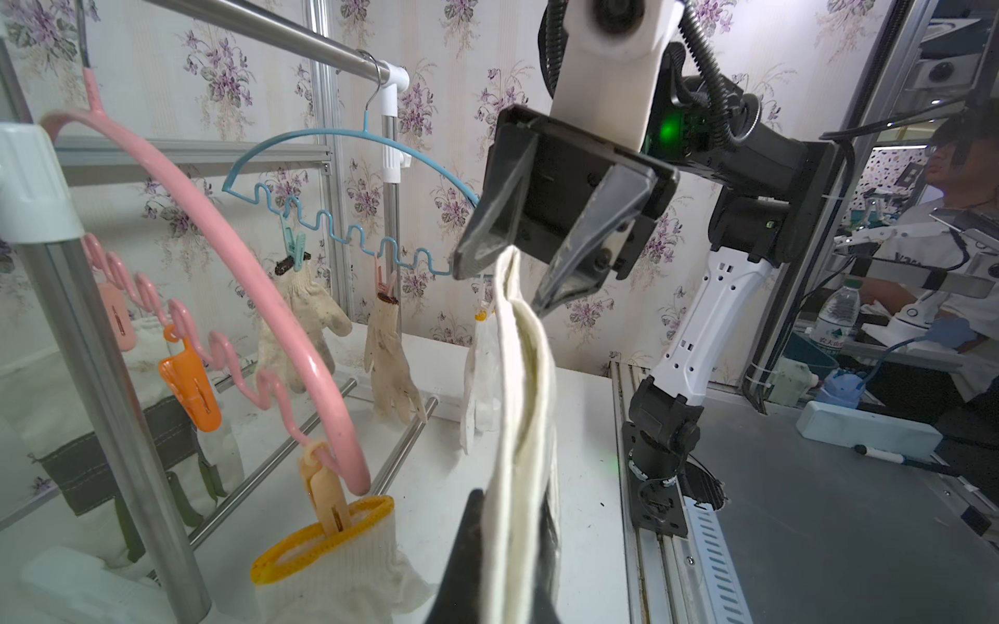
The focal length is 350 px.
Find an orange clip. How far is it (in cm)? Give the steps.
Location: (182, 369)
Endpoints: (173, 356), (220, 425)
Apparent size = sqrt((220 - 173)**2 + (425 - 356)**2) = 83 px
Physical size ~ 6.1 cm
Distance = focal length * physical size / apparent size = 350 * 6.1 / 83 = 25.7 cm
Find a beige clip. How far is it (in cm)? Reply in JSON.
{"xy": [320, 482], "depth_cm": 18.6}
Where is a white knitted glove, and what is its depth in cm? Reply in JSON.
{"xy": [393, 388], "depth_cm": 55.7}
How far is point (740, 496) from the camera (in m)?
0.53
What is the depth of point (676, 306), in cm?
77.7
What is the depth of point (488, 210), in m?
0.16
